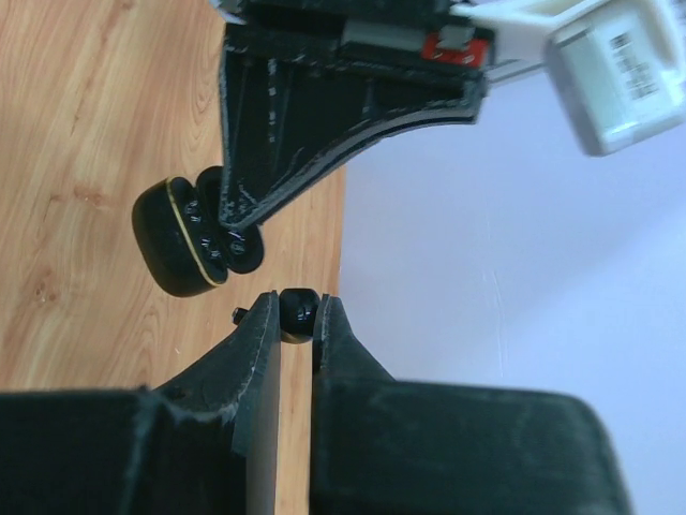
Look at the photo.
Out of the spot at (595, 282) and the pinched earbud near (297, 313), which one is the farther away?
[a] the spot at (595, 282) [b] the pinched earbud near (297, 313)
a
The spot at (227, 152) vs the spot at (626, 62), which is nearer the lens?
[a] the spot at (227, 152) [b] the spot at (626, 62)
b
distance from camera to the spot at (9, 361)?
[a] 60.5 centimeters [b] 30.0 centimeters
b
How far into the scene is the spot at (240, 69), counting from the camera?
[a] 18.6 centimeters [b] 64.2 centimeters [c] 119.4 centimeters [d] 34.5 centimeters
a
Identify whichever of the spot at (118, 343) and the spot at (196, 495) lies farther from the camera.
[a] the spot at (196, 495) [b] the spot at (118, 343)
b
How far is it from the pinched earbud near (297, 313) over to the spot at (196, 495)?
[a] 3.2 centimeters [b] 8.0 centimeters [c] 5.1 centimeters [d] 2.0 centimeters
b
